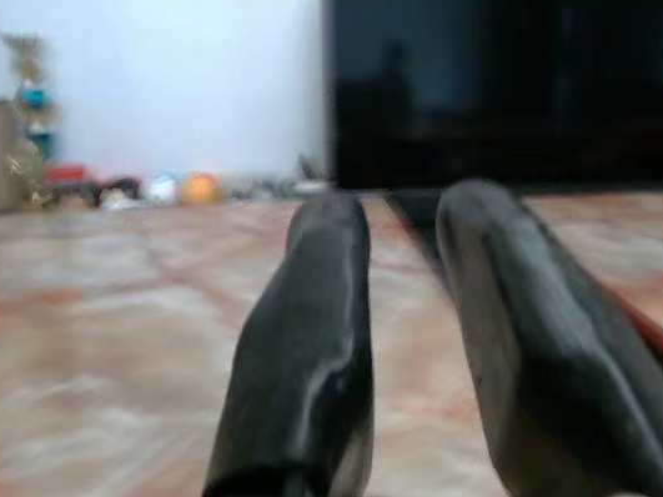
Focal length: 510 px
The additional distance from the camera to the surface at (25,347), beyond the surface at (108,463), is 0.133 m.
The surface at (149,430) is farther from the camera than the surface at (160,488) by 0.046 m.
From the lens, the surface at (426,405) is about 0.347 m away.
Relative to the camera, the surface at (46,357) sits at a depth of 0.424 m.
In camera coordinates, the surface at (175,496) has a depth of 0.282 m.
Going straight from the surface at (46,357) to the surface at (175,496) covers 0.212 m.
